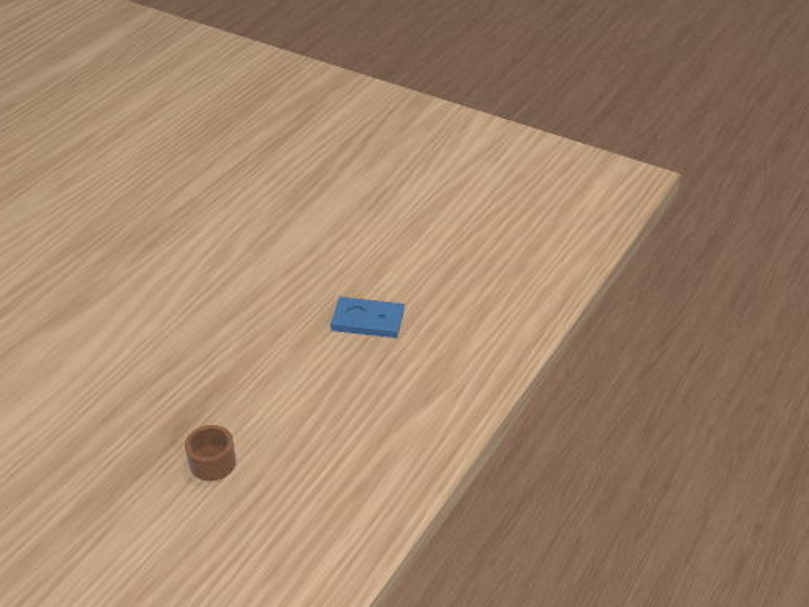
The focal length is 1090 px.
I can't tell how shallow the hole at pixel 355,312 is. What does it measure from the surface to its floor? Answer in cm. ~0.3 centimeters
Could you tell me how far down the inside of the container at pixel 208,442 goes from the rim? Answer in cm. ~1.9 centimeters
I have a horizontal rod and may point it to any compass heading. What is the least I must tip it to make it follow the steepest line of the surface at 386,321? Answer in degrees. ~2 deg
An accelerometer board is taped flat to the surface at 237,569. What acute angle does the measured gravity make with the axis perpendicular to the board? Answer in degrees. ~0 deg
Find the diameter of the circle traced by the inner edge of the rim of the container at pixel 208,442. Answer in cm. ~3.1 centimeters
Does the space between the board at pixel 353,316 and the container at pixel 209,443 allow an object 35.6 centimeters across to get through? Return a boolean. false
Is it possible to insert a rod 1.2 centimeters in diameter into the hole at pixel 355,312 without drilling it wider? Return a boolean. true
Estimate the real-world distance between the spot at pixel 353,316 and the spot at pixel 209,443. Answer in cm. ~19.8 centimeters
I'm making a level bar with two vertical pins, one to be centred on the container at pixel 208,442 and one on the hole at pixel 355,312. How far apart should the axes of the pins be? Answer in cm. ~21.2 centimeters
